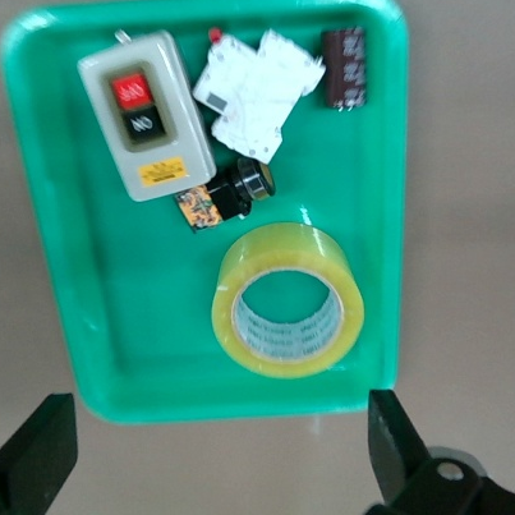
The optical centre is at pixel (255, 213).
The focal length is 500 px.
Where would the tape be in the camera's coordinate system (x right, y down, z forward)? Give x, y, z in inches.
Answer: (1.2, 4.2, 15.3)
